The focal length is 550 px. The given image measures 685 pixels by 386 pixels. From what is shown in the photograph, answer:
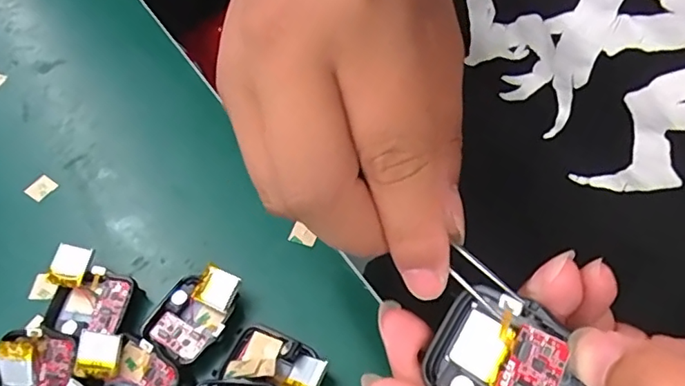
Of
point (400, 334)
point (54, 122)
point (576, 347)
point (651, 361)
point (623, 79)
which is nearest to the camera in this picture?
point (651, 361)

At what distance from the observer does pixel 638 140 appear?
20.2cm

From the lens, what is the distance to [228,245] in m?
0.315

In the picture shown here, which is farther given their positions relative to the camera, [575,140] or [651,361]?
[575,140]

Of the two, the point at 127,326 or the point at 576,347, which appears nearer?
the point at 576,347

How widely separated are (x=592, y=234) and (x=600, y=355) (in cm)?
10.5

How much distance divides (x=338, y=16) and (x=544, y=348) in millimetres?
106

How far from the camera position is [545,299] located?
162 mm

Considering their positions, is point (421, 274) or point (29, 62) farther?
point (29, 62)

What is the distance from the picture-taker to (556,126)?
232mm

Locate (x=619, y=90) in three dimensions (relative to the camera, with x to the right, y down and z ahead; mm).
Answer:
(100, -37, 199)

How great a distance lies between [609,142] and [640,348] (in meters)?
0.106

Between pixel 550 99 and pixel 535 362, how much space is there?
0.389 ft

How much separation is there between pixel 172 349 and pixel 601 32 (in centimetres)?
23.4

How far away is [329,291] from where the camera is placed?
0.300m

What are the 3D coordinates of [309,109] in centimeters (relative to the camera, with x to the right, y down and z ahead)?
(-0.9, -2.2, 14.8)

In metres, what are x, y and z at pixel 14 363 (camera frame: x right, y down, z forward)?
(-0.158, 0.082, 0.265)

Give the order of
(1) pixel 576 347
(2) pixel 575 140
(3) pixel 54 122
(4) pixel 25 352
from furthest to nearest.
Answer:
(3) pixel 54 122
(4) pixel 25 352
(2) pixel 575 140
(1) pixel 576 347

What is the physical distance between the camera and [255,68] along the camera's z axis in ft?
0.506

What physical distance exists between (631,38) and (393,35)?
3.76 inches

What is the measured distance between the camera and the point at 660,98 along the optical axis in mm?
187

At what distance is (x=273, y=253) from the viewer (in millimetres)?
311

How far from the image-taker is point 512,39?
0.230 m
